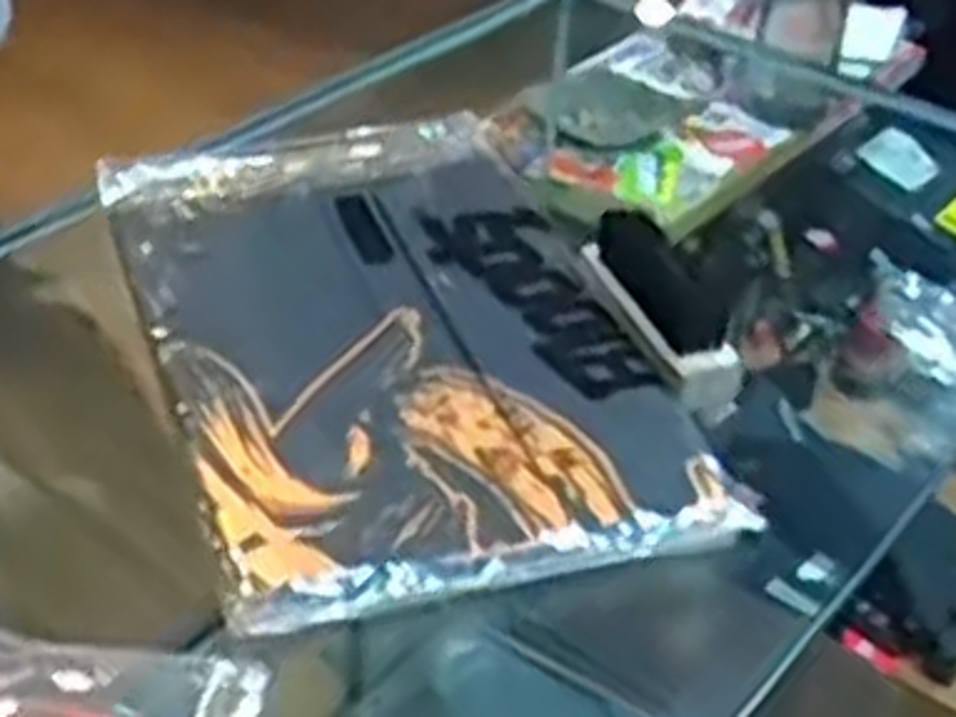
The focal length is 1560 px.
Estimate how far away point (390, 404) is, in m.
0.643
